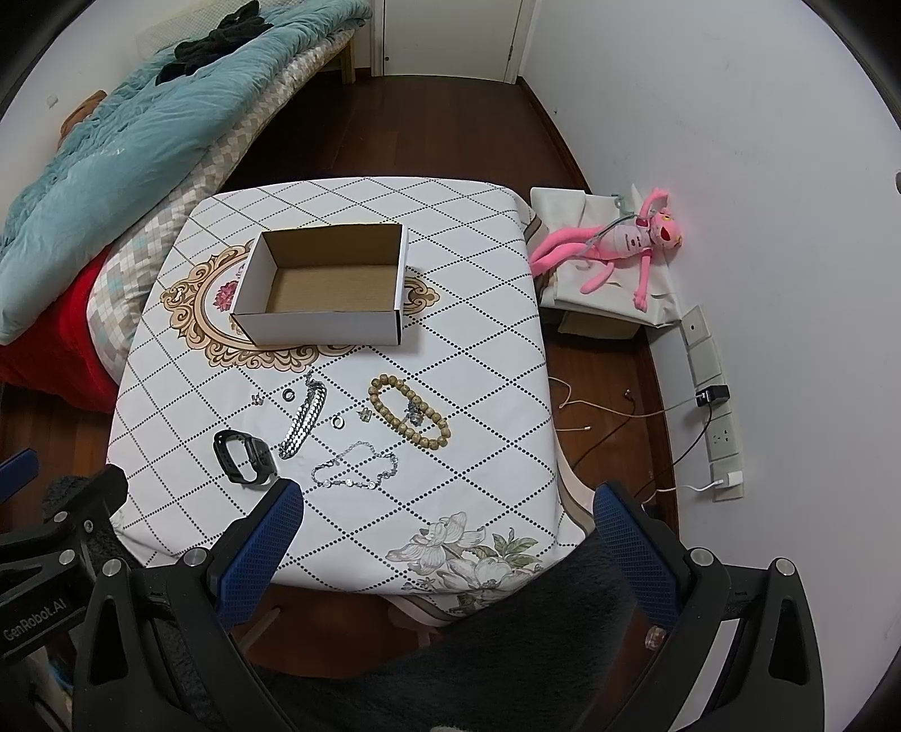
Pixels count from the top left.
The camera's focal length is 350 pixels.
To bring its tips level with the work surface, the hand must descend 20.5 centimetres.
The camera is 33.8 centimetres above the work surface.
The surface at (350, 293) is 0.0 centimetres above the work surface.
